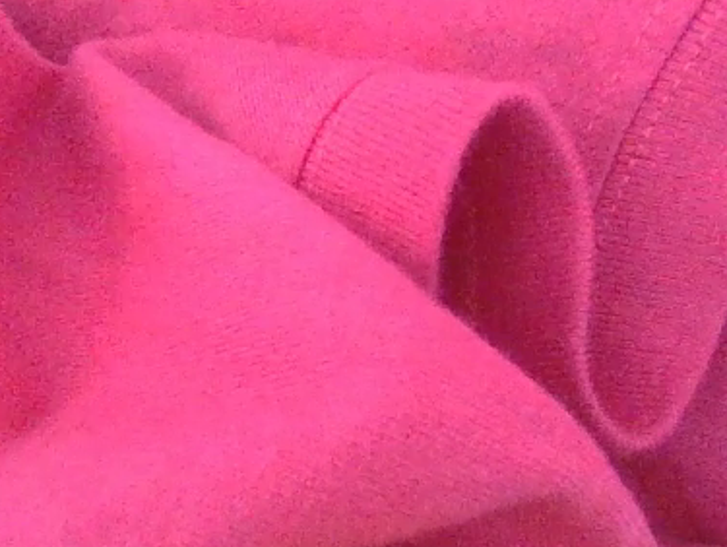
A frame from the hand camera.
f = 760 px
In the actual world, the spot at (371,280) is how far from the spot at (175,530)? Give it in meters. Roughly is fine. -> 0.03m
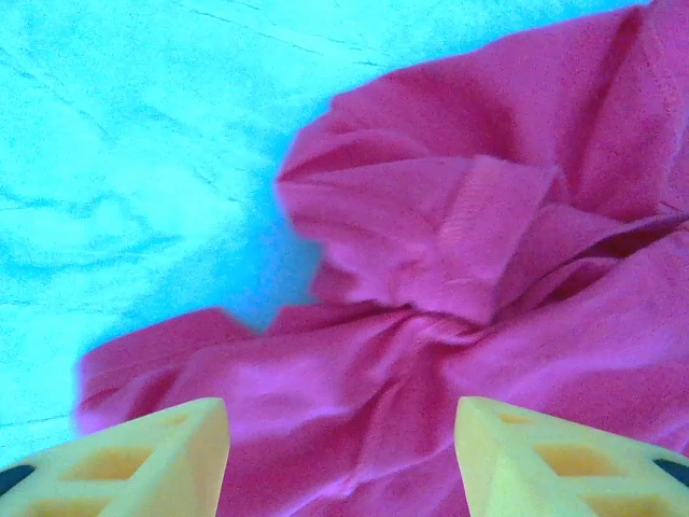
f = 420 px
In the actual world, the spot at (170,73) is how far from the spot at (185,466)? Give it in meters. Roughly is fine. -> 0.15m
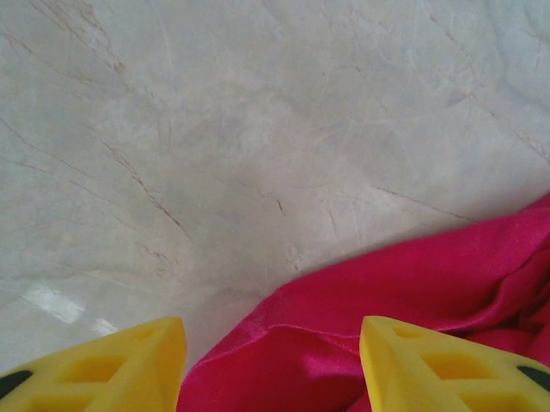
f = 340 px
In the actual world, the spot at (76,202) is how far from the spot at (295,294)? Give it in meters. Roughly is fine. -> 0.09m
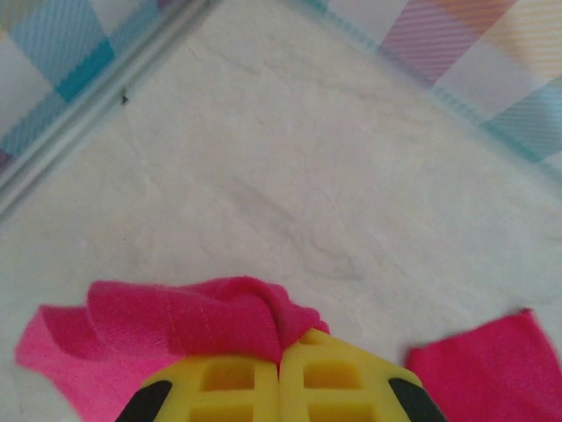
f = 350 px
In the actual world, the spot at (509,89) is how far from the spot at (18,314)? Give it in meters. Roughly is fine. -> 0.57m
